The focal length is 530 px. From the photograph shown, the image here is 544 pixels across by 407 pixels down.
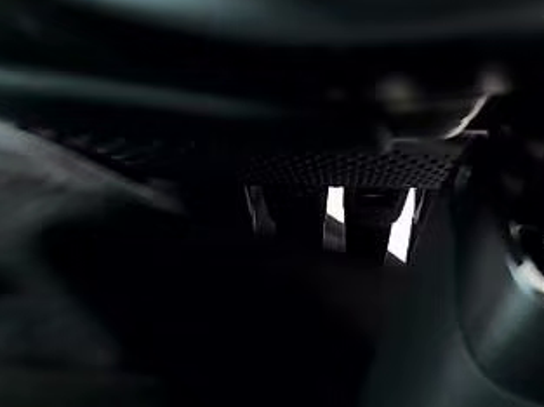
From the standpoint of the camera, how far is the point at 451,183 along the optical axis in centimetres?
6.4

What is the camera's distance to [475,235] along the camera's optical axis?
55 millimetres

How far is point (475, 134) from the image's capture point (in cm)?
6.2

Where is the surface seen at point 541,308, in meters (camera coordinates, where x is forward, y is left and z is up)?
(0.046, -0.026, -0.010)

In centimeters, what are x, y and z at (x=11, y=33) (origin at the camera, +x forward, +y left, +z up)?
(5.3, 2.2, 1.4)

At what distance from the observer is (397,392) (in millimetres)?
61

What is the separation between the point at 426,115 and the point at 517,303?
0.81 inches

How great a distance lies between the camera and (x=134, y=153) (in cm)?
6.7

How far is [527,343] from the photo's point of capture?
0.047 m

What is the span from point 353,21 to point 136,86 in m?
0.021

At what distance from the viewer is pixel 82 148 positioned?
6.9cm

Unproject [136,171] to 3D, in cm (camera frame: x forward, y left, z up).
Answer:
(7.8, 1.8, 0.4)

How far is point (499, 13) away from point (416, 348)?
0.117 ft

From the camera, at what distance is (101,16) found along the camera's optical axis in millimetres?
50

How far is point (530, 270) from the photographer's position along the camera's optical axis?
4.8 cm
